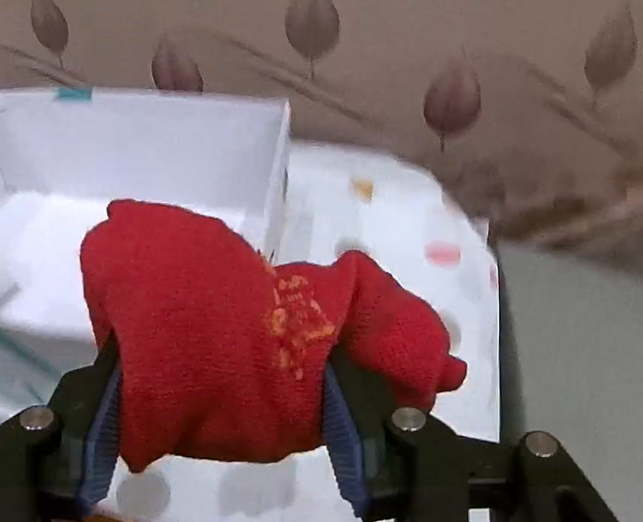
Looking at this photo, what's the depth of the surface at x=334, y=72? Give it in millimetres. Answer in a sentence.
The surface at x=334, y=72 lies at roughly 430 mm from the camera.
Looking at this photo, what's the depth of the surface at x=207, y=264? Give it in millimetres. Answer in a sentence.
The surface at x=207, y=264 lies at roughly 100 mm from the camera.
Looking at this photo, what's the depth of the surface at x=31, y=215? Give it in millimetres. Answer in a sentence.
The surface at x=31, y=215 lies at roughly 371 mm from the camera.
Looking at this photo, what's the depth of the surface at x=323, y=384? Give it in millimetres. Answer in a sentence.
The surface at x=323, y=384 lies at roughly 102 mm from the camera.
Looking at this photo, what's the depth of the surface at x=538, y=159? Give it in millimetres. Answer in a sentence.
The surface at x=538, y=159 lies at roughly 453 mm from the camera.
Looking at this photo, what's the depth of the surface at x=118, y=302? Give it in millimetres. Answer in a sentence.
The surface at x=118, y=302 lies at roughly 92 mm from the camera.
